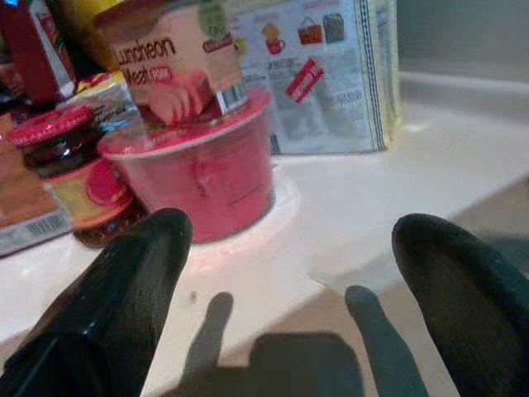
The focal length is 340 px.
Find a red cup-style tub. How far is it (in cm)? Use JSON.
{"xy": [208, 171], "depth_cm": 22.2}
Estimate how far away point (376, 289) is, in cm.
17.9
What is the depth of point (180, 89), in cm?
21.0
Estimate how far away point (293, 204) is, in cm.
26.9
